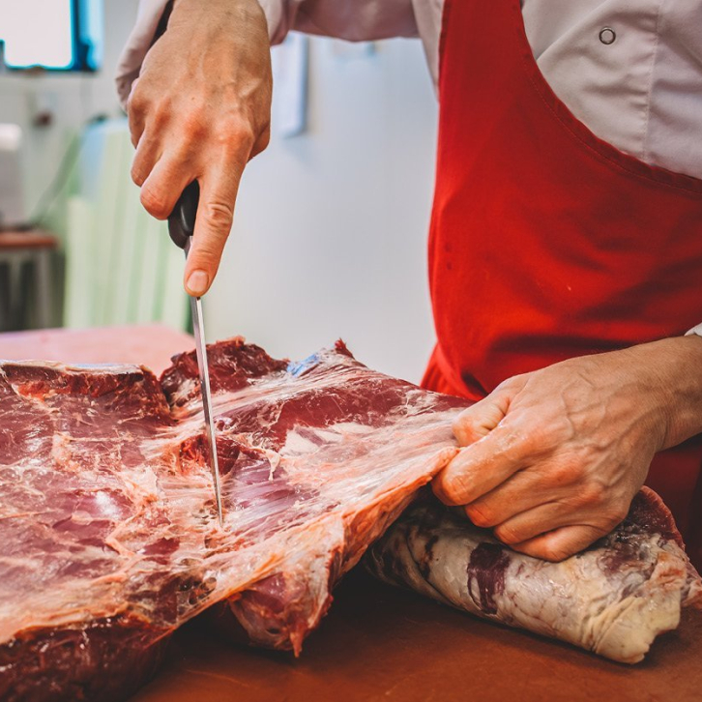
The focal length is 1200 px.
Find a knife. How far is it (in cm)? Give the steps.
Pixel: (185, 241)
Edges: (185, 190), (222, 525)
Size in pixels = √((222 - 185)² + (525 - 190)²) = 337 px
True size ≈ 21.0 cm
Distance from the camera = focal length · true size / size in pixels = 1200 · 21.0 / 337 = 74.8 cm
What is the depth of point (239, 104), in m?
0.776
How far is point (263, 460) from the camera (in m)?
0.750
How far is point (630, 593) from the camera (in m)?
0.655
